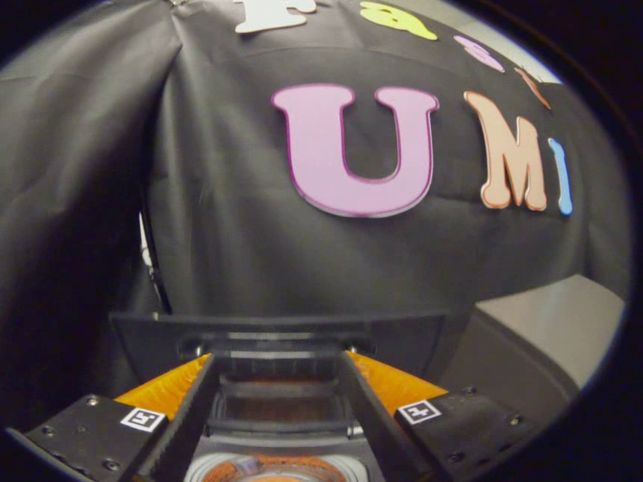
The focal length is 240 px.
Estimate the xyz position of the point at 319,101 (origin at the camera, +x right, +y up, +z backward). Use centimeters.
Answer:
(0.8, 29.5, -38.3)

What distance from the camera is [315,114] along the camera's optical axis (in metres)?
0.39

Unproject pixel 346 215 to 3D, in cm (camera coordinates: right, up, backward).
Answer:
(4.7, 5.4, -44.1)

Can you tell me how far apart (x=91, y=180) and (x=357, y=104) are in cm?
44.0

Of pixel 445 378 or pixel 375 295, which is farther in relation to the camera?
pixel 375 295

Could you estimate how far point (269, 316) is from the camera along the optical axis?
469mm

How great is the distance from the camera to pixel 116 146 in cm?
21.0

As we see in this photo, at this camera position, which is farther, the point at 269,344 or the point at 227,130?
the point at 227,130

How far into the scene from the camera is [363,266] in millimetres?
463

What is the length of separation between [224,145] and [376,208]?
1.024ft

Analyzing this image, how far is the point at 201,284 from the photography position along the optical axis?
362 mm

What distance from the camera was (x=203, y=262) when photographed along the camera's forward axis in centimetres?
37.3

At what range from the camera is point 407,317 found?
20.7 cm

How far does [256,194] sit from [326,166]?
5.52 inches

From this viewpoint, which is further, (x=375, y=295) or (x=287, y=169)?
(x=375, y=295)

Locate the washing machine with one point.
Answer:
(282, 429)

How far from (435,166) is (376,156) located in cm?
11.6

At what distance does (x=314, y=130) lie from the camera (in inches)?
15.85
